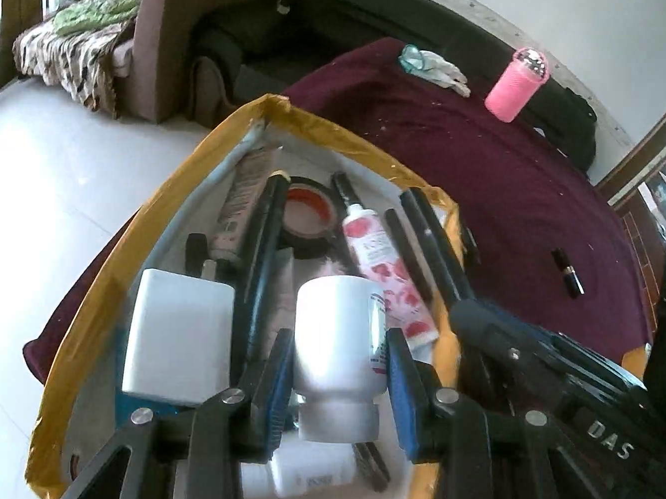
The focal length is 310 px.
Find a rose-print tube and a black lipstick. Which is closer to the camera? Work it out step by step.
Rose-print tube: pixel (385, 273), depth ≈ 19.0 cm
Black lipstick: pixel (569, 273), depth ≈ 32.9 cm
Compare the depths: 19.0 < 32.9
Closer: rose-print tube
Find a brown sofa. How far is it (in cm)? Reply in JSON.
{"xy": [176, 23], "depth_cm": 77.7}
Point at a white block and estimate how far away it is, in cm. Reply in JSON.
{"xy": [176, 338], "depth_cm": 10.9}
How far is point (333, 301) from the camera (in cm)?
10.6
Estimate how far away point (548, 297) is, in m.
0.301
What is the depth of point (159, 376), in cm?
9.8
